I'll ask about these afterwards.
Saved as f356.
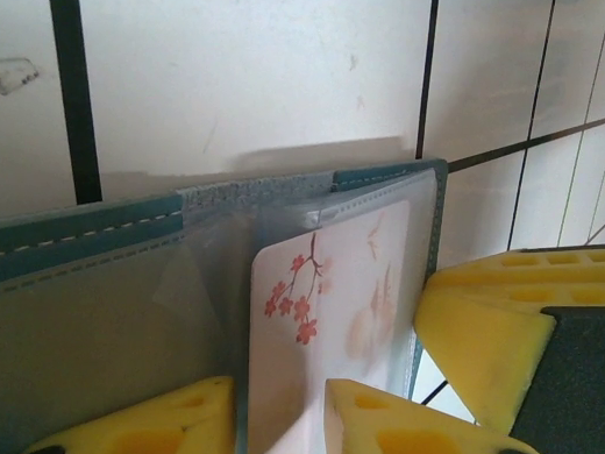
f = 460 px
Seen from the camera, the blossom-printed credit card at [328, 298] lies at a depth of 10cm.
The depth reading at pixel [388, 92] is 12cm.
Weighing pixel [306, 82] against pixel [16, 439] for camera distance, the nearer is pixel [16, 439].
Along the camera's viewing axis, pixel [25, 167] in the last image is 6cm out.
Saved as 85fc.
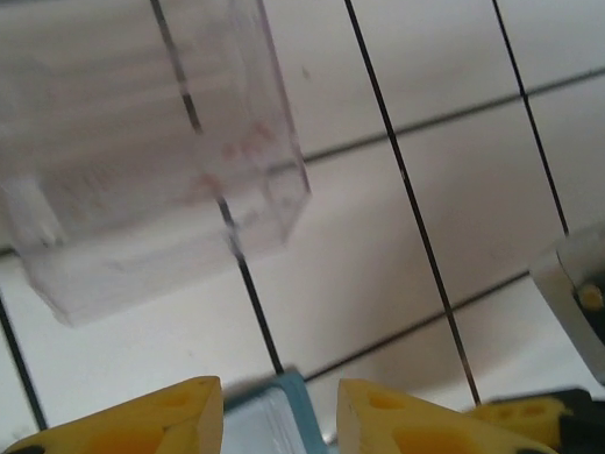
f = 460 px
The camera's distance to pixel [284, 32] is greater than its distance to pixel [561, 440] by 7cm.
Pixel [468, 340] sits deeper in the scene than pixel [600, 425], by 10cm.
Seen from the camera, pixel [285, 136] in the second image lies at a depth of 23cm.
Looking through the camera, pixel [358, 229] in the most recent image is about 24cm away.
